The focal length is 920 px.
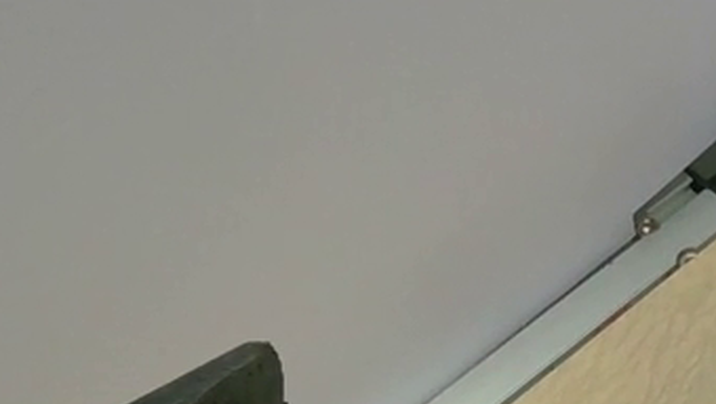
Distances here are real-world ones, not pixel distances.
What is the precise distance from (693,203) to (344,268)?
18.4 centimetres

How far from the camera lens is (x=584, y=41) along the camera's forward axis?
315 mm

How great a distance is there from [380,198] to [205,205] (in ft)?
0.20

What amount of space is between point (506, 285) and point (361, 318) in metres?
0.07

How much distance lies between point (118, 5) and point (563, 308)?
0.23 metres

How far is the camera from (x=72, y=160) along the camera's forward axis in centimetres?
23.6

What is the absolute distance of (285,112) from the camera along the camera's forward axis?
0.26 metres

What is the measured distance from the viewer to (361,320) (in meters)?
0.33

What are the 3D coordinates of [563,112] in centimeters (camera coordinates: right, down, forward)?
(7.5, -3.3, 32.9)

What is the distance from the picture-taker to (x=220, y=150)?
25.7cm

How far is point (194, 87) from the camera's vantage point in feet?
0.80

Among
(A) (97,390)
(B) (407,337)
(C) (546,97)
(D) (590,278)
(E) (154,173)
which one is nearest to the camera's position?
(E) (154,173)

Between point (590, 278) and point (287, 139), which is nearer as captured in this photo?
point (287, 139)

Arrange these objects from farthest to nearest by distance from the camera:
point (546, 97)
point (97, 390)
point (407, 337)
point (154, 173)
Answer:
point (407, 337)
point (546, 97)
point (97, 390)
point (154, 173)

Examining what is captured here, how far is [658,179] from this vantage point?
15.35 inches

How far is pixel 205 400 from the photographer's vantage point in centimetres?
12.1

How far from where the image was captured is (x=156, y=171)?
9.83 inches

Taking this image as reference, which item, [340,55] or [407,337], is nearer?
[340,55]

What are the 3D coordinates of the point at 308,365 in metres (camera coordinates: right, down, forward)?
(-0.016, 0.057, 0.325)

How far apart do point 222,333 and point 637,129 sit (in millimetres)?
182

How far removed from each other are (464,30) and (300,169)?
6.5 cm

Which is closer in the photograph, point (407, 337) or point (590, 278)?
point (407, 337)

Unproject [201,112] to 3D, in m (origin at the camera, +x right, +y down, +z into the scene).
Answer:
(-0.038, -0.022, 0.247)
